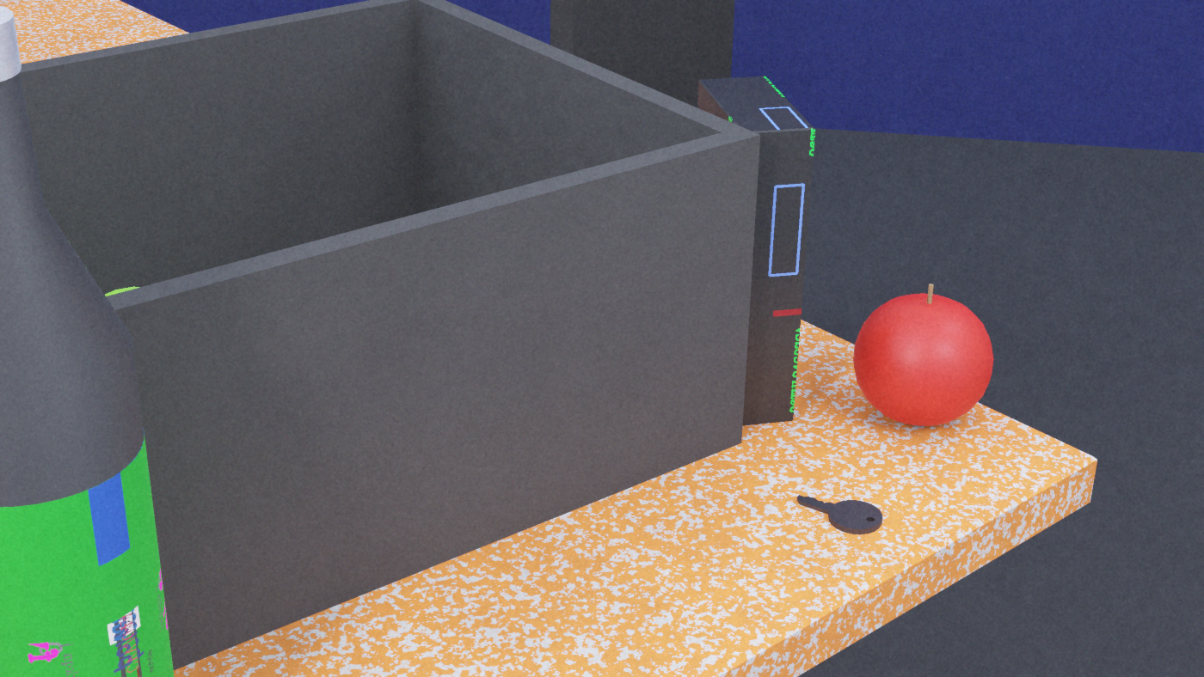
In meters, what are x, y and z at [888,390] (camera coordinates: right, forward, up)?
(0.148, 0.882, -0.027)

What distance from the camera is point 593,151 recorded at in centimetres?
90.5

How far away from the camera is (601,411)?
2.686 feet

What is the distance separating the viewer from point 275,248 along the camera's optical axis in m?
1.01

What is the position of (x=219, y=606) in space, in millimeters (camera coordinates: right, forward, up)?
(-161, 721, -113)

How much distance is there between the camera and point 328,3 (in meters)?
3.52

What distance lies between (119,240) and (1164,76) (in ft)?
9.18

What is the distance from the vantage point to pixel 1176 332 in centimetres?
269.7

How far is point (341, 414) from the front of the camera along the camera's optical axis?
0.72 m

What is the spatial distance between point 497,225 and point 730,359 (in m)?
0.18

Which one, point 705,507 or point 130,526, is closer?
point 130,526

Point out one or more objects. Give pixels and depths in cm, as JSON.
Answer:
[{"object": "key", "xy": [847, 515], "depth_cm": 82.7}]

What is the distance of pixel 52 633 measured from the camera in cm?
57.9

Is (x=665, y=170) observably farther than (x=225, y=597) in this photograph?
Yes

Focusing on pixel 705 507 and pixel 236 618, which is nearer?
pixel 236 618

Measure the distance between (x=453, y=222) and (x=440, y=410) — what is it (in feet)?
0.29

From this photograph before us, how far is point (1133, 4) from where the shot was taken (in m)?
3.29

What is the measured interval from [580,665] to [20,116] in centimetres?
33.2
